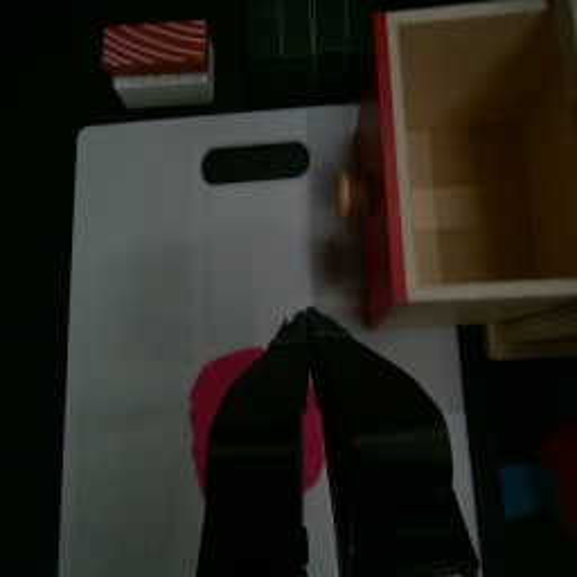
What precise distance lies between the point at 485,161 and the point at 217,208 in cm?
20.1

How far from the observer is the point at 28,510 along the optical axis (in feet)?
0.779

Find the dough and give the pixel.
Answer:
(210,397)

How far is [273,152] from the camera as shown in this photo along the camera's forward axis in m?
0.271

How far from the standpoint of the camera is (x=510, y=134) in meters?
0.260

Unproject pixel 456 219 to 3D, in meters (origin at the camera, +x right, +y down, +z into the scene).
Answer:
(0.122, -0.037, 0.252)

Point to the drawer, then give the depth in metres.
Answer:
(463, 158), 0.259 metres

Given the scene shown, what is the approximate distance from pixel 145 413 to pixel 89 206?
0.418 ft

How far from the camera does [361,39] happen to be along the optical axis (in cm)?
24.7

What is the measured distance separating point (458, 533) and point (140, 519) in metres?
0.219

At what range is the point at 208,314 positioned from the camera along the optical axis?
0.251 m

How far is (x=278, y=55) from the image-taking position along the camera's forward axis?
24.7 cm

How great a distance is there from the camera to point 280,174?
0.877ft

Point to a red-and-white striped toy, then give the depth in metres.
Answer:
[161, 57], 0.254 metres

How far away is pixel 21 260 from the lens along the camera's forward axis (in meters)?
0.266

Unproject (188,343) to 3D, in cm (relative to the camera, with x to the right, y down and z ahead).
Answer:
(-6.9, 2.9, 24.8)

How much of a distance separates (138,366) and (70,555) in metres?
0.098

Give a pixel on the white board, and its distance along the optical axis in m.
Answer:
[161,294], 0.255 m
